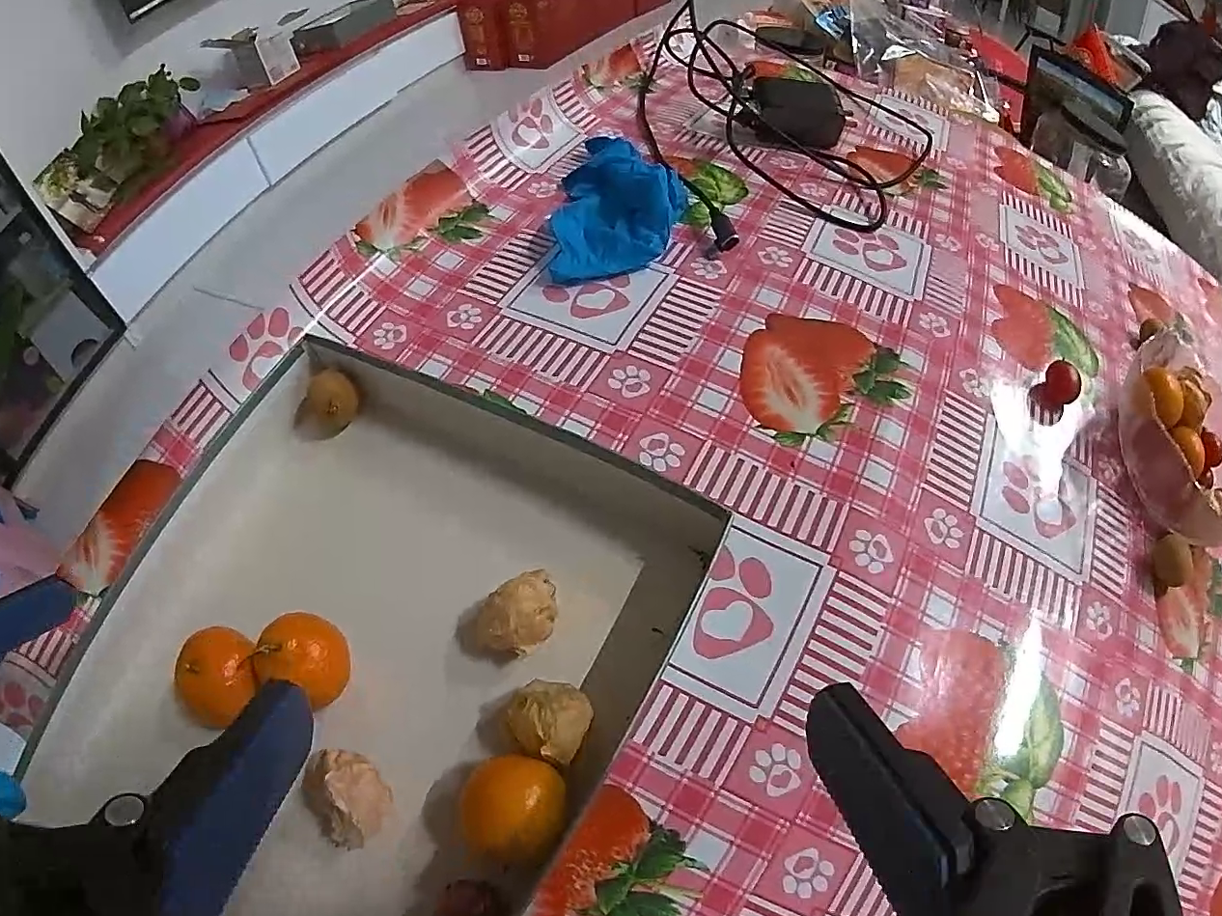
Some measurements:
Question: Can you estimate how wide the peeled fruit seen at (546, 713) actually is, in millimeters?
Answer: 26mm

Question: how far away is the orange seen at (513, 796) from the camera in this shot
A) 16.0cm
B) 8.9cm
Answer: A

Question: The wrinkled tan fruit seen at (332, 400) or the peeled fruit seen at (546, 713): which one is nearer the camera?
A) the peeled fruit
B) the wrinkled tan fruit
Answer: A

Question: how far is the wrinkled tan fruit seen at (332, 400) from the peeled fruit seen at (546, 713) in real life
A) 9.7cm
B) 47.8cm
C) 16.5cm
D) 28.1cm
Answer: C

